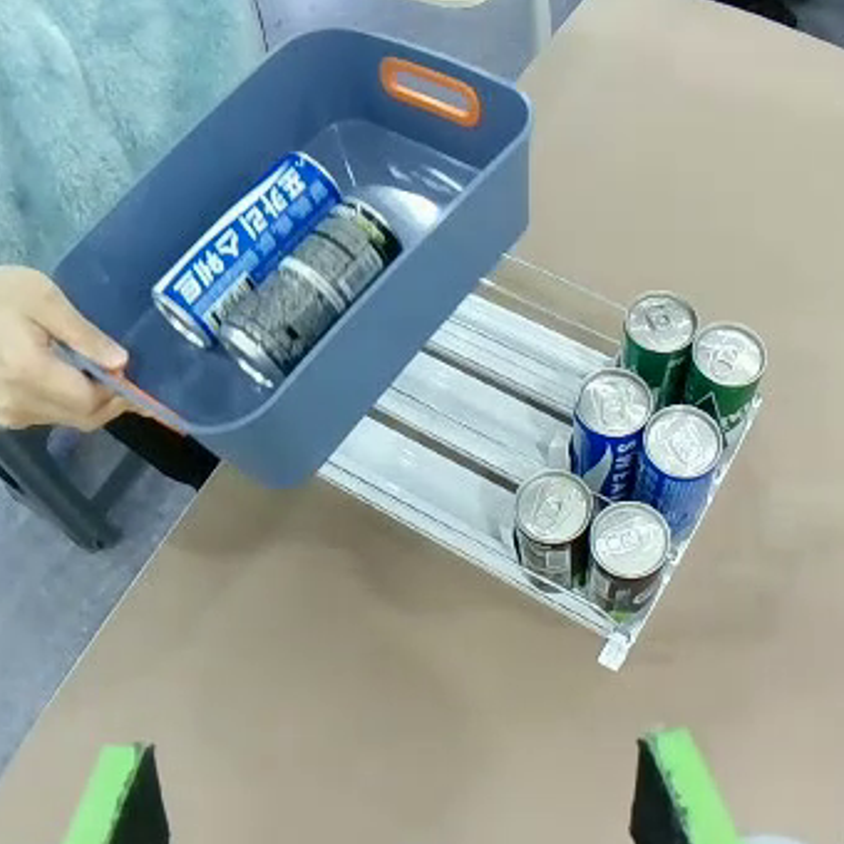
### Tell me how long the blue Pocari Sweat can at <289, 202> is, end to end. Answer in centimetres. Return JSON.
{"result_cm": 14.2}

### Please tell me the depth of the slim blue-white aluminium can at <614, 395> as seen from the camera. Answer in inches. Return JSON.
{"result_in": 22.7}

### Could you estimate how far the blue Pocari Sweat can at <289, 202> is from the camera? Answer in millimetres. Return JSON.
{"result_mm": 559}

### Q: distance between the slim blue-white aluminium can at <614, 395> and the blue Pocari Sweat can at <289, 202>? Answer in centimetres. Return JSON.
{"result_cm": 24.8}

